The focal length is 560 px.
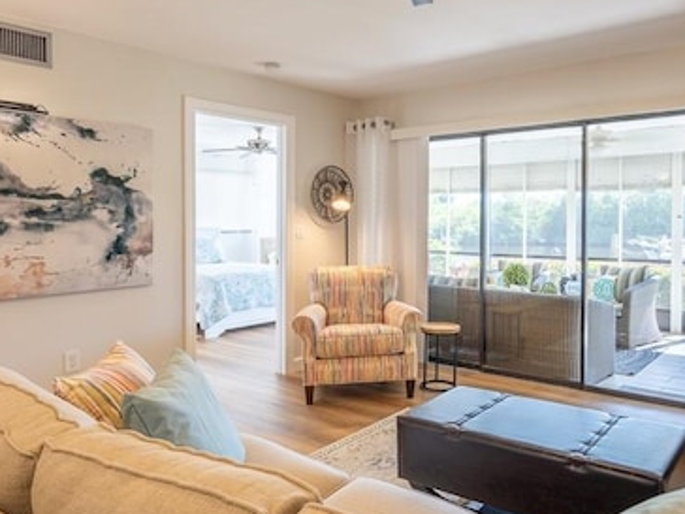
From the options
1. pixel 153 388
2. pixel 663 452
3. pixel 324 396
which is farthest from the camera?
pixel 324 396

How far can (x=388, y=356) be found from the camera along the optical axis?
162 inches

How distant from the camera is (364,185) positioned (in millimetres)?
5184

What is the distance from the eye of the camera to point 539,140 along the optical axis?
443 cm

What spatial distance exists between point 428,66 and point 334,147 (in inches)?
53.7

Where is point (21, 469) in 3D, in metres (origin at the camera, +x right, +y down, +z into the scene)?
(-0.56, 0.38, 1.08)

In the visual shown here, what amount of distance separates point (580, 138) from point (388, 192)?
1.77 meters

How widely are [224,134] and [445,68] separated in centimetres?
388

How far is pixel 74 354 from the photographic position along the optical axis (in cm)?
370

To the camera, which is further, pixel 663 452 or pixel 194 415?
pixel 663 452

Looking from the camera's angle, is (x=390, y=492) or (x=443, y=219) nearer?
(x=390, y=492)

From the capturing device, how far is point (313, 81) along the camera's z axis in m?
4.76

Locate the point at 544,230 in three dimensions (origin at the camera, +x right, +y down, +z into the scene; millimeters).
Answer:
(1682, -219, 4430)

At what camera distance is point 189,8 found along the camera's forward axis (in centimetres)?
318

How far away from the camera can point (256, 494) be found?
30.8 inches

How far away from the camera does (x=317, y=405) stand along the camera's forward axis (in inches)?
158

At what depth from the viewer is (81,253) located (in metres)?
3.68

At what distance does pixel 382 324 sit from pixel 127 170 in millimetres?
2096

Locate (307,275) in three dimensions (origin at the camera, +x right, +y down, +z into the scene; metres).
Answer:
(-0.28, 0.17, 5.01)

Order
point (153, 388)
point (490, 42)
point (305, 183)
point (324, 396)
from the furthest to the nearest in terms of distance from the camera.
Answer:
point (305, 183) → point (324, 396) → point (490, 42) → point (153, 388)

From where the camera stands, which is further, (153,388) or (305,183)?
(305,183)

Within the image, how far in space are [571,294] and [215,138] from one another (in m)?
5.23

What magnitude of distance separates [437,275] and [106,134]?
114 inches
